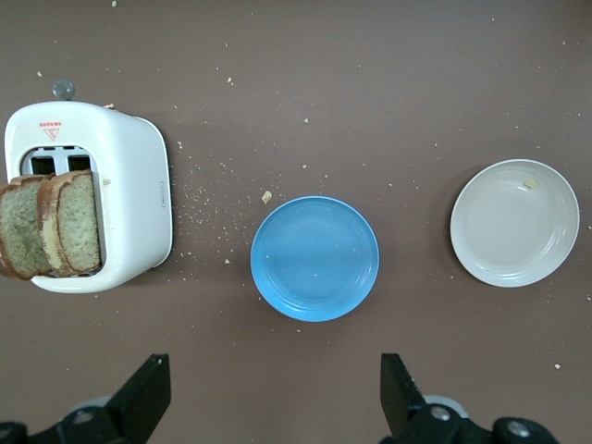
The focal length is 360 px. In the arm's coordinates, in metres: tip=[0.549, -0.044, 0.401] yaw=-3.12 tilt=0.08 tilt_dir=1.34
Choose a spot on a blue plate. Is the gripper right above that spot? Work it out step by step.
Blue plate: at (315, 245)
Where the gripper would land: (297, 224)
Error right in the image ≈ 0.028 m
Error up in the image ≈ -0.035 m
Image right, in the arm's axes = (cos(yaw), sin(yaw)) = (cos(-3.12), sin(-3.12)) = (-1.000, -0.022)
Image up, in the arm's axes = (-sin(yaw), cos(yaw)) = (0.022, -1.000)
Move = error right * image right + error up * image up = 0.028 * (-1.000, -0.022) + (-0.035) * (0.022, -1.000) = (-0.029, 0.034) m
Goal = tip + move = (0.549, -0.044) + (-0.029, 0.034) = (0.520, -0.010) m
Length of the move = sqrt((-0.029)^2 + 0.034^2) = 0.045 m
Lined up (within 0.02 m)? 0.045 >= 0.02, so no
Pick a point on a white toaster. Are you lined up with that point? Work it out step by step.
White toaster: at (58, 138)
Where the gripper would land: (297, 224)
Error right in the image ≈ -0.258 m
Error up in the image ≈ 0.127 m
Image right, in the arm's axes = (cos(yaw), sin(yaw)) = (cos(-3.12), sin(-3.12)) = (-1.000, -0.022)
Image up, in the arm's axes = (-sin(yaw), cos(yaw)) = (0.022, -1.000)
Move = error right * image right + error up * image up = -0.258 * (-1.000, -0.022) + 0.127 * (0.022, -1.000) = (0.261, -0.121) m
Goal = tip + move = (0.549, -0.044) + (0.261, -0.121) = (0.810, -0.165) m
Length of the move = sqrt(0.261^2 + (-0.121)^2) = 0.288 m
Lined up (within 0.02 m)? 0.288 >= 0.02, so no
